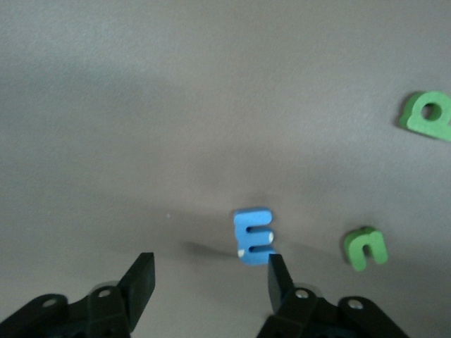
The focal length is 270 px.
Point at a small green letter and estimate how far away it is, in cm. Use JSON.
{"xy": [370, 237], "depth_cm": 17.4}
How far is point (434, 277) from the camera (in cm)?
18.7
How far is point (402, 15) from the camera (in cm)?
15.3
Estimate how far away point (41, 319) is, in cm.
9.4
